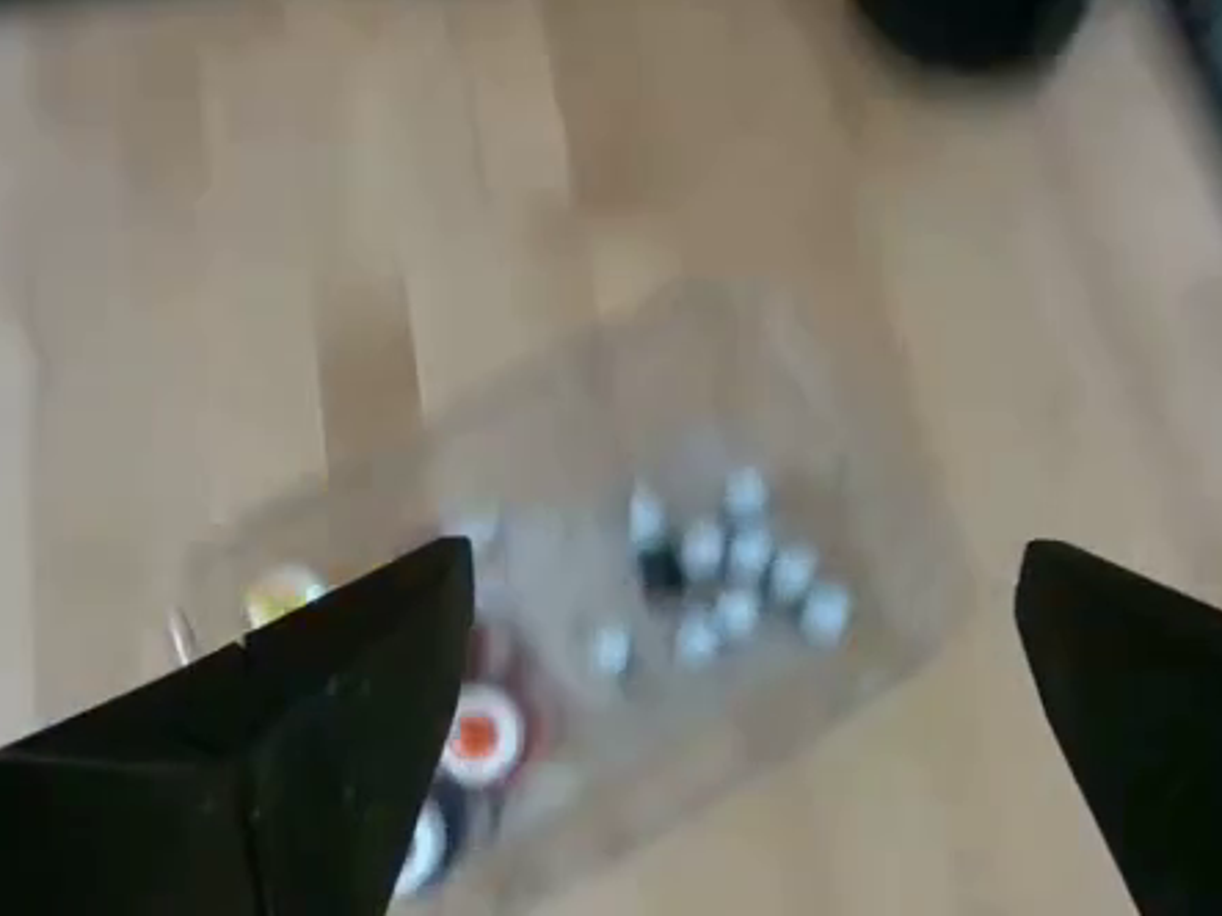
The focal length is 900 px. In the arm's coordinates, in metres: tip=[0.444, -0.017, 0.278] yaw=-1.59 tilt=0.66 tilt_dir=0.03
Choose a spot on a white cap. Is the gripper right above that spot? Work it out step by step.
White cap: at (823, 622)
Spot straight below the gripper: (697, 680)
Offset right in the picture ≈ 0.056 m
Offset up in the picture ≈ 0.025 m
Picture right, in the arm's axes = (cos(yaw), sin(yaw)) = (cos(-1.59), sin(-1.59)) = (-0.019, -1.000)
Picture up, in the arm's axes = (-sin(yaw), cos(yaw)) = (1.000, -0.019)
Move = offset right * picture right + offset up * picture up = 0.056 * (-0.019, -1.000) + 0.025 * (1.000, -0.019) = (0.024, -0.056) m
Target = tip + move = (0.444, -0.017) + (0.024, -0.056) = (0.468, -0.073) m
Length of the move = sqrt(0.024^2 + (-0.056)^2) = 0.061 m
Lined up (within 0.02 m)? 0.061 >= 0.02, so no
